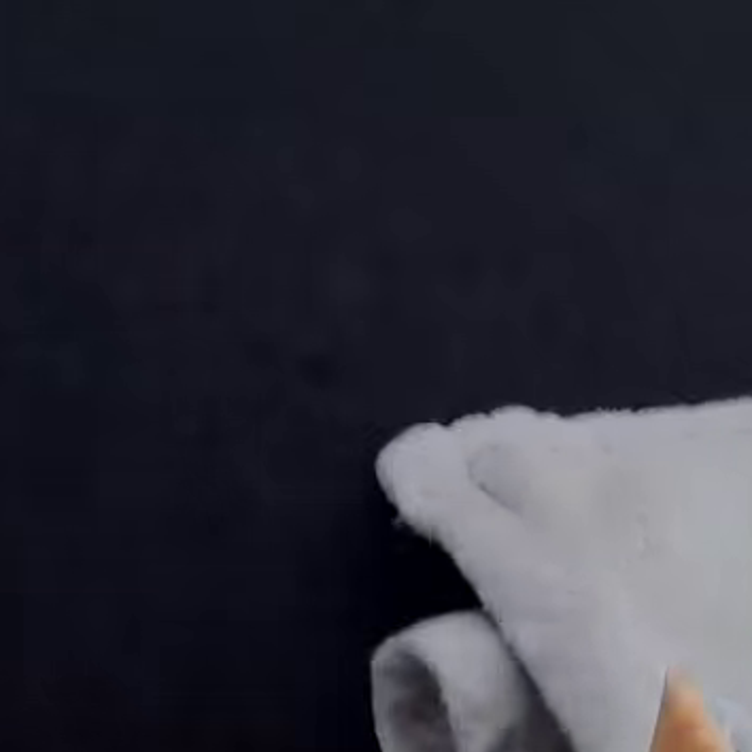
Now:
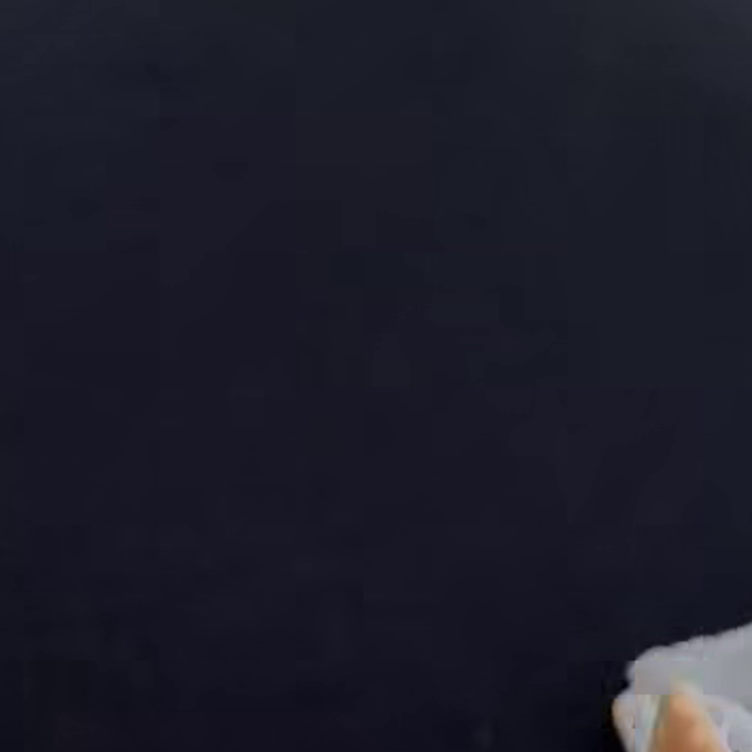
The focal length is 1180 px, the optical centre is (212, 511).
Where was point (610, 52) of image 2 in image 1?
out of view
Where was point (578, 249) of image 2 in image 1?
out of view
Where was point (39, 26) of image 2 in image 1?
out of view
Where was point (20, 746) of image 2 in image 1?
out of view
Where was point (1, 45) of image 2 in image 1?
out of view
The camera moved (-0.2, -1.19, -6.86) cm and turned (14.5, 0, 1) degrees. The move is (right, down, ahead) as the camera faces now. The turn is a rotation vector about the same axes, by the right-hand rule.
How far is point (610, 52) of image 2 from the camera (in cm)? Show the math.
Same point in image 1: out of view, so can't triangulate
Depth by eye ≈ 50.3 cm
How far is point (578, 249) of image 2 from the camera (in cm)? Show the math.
Same point in image 1: out of view, so can't triangulate
Depth by eye ≈ 38.8 cm
